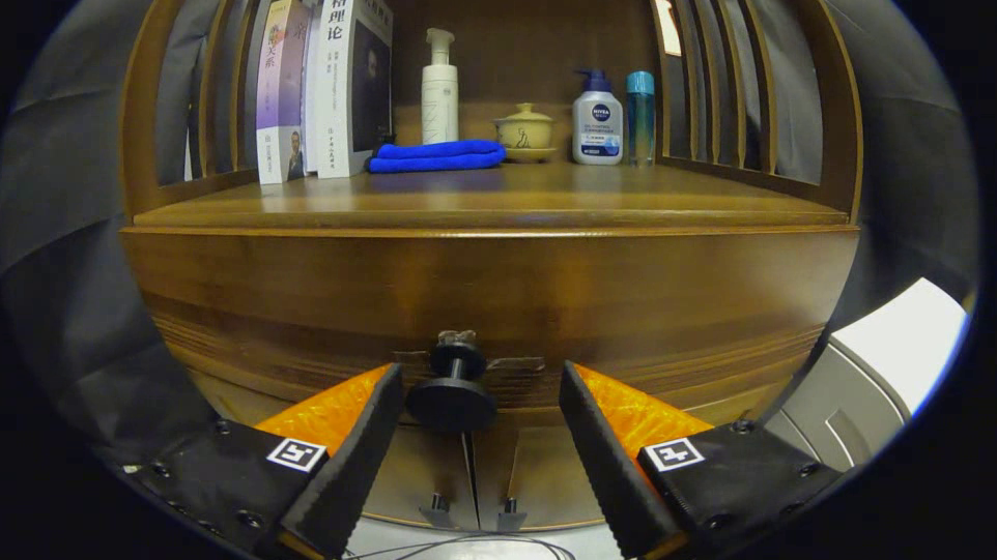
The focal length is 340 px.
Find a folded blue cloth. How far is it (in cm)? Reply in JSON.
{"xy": [436, 156], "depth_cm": 33.2}
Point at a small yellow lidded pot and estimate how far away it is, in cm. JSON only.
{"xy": [525, 130], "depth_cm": 38.3}
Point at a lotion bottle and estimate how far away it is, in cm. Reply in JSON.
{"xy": [597, 120], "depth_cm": 37.8}
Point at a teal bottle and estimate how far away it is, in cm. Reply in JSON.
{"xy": [639, 115], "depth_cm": 37.5}
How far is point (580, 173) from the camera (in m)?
0.31
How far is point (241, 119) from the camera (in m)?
0.28
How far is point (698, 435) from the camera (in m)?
0.07
